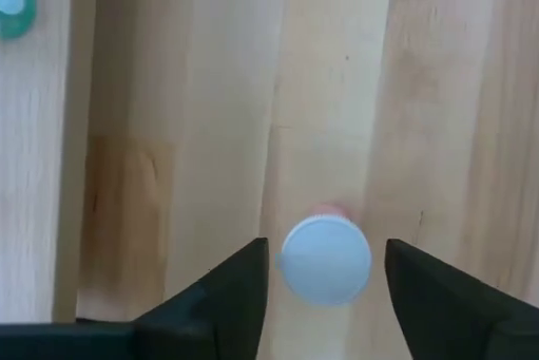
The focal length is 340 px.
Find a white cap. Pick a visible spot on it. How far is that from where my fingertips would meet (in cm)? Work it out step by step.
Where the fingertips would meet: pixel (328, 252), depth ~ 11.0 cm
White cap: pixel (325, 262), depth ~ 9.7 cm
Forward = object depth - fingertip depth = 9.7 - 11.0 = -1.3 cm
Right of the fingertips ~ -0.2 cm
Down from the fingertips ~ 0.1 cm
Total distance = sqrt(forward**2 + right**2 + down**2) = sqrt((-1.3)**2 + (-0.2)**2 + 0.1**2) = 1.3 cm
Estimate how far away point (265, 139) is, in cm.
15.5
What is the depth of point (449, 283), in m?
0.07
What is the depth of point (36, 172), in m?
0.12
